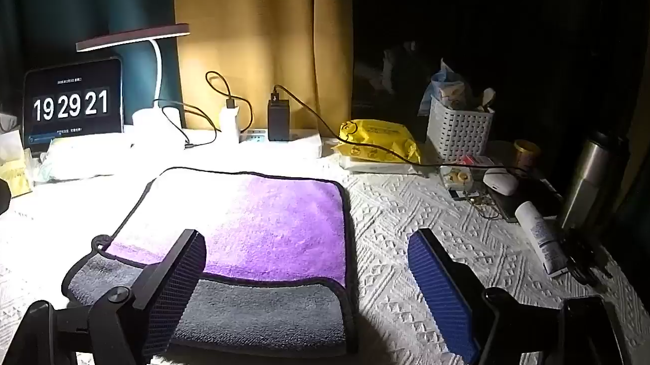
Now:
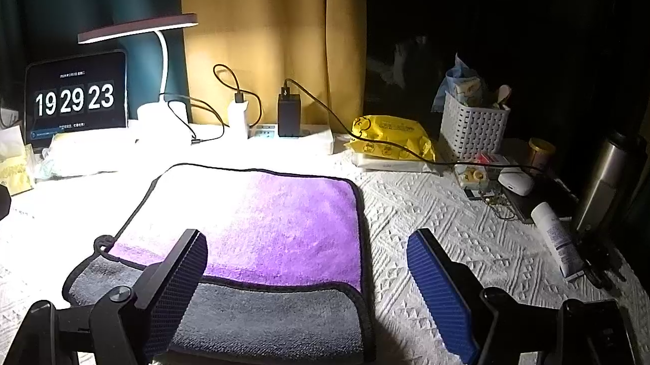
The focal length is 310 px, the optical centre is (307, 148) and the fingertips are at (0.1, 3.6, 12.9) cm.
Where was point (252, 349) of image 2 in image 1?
[240, 339]
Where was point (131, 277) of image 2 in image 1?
[128, 274]
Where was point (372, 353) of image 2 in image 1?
[355, 345]
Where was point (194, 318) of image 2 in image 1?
[186, 311]
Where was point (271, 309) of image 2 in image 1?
[259, 303]
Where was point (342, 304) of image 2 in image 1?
[326, 298]
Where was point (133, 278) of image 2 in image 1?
[130, 275]
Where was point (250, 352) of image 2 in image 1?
[238, 342]
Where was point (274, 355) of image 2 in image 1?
[261, 345]
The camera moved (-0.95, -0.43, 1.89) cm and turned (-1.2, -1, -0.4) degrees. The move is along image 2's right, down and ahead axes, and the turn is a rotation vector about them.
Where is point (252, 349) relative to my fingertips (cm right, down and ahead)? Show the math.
In image 1: (240, 339)
Lens distortion: too large to triangulate
Depth ≈ 20.3 cm
Right of the camera ≈ -4.4 cm
Down from the camera ≈ 15.8 cm
From the fingertips = (right, down, depth) - fingertips = (-4.4, 15.8, 20.3) - (0.1, 3.6, 12.9) = (-4.5, 12.2, 7.4) cm
Would closing now pinch that exact spot? no
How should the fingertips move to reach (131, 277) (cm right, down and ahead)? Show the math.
In image 1: (128, 274)
Lens distortion: large, but it has little effect on this depth
Without the rotation = (128, 274) rotated by (1.2, 1, 0.4) degrees = (136, 264)
Disparity in y = 264 - 277 = -13 px
Pixels from centre = 264 - 148 = 116 px
Depth = (focal length * move down - pixels from centre * move ahead) / disparity = (310 * (-0.43) - 116 * 1.89) / (-13) = (-133.3 - 219.24) / (-13) = -352.54 / (-13) = 27.1 cm
Right of the camera ≈ -18.8 cm
Down from the camera ≈ 13.8 cm
From the fingertips = (right, down, depth) - fingertips = (-18.8, 13.8, 27.1) - (0.1, 3.6, 12.9) = (-18.9, 10.2, 14.2) cm
Would closing now pinch that exact spot? no
